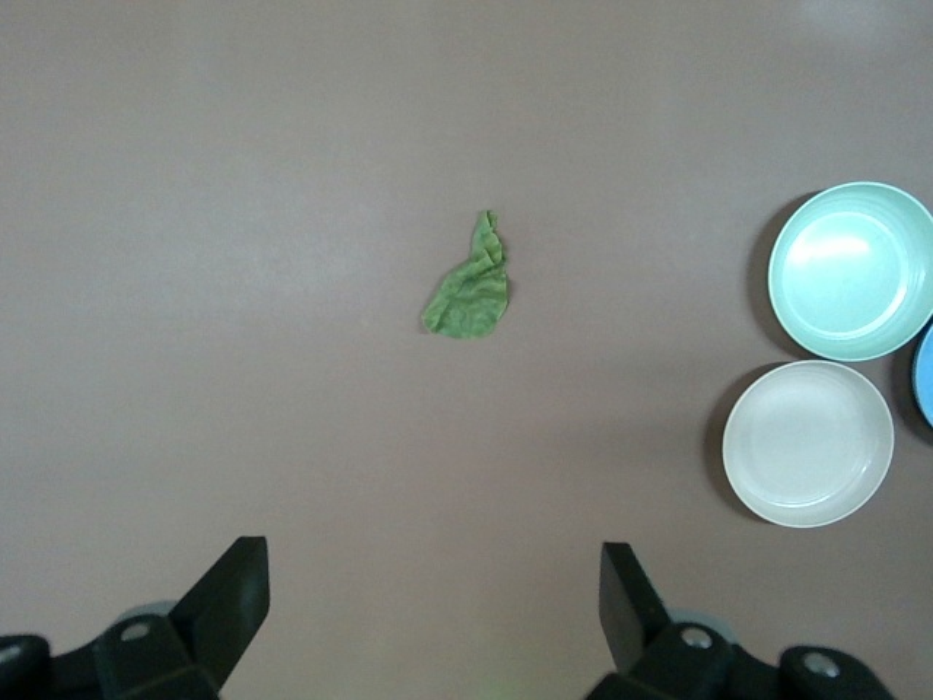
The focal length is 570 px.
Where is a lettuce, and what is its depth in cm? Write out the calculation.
Pixel: (470, 290)
Edge pixels: (455, 268), (508, 299)
Apparent size = √((508 − 455)² + (299 − 268)²) = 61 px
Physical size ≈ 6.9 cm
Distance from the camera = focal length × physical size ÷ apparent size = 570 × 6.9 ÷ 61 = 64.5 cm
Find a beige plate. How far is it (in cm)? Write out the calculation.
Pixel: (809, 442)
Edge pixels: (722, 444), (894, 444)
Apparent size = 894 − 722 = 172 px
Physical size ≈ 19.9 cm
Distance from the camera = focal length × physical size ÷ apparent size = 570 × 19.9 ÷ 172 = 65.9 cm
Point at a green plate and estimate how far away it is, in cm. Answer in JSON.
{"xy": [853, 271], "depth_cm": 64.4}
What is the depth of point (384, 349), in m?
0.658
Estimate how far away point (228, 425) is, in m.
0.668
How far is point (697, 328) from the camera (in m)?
0.657
